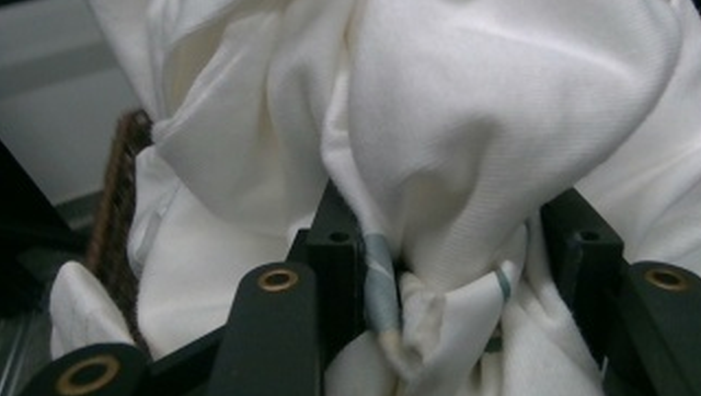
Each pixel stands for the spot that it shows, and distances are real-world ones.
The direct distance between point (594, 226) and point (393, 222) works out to 3 centimetres.
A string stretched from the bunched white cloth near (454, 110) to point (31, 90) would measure 142 centimetres.
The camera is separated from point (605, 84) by 7 centimetres.
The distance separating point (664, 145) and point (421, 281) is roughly 6 centimetres.
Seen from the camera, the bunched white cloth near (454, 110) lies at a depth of 7 centimetres.
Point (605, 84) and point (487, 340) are 5 centimetres apart.
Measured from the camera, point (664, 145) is 10 centimetres away.
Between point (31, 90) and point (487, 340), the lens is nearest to point (487, 340).
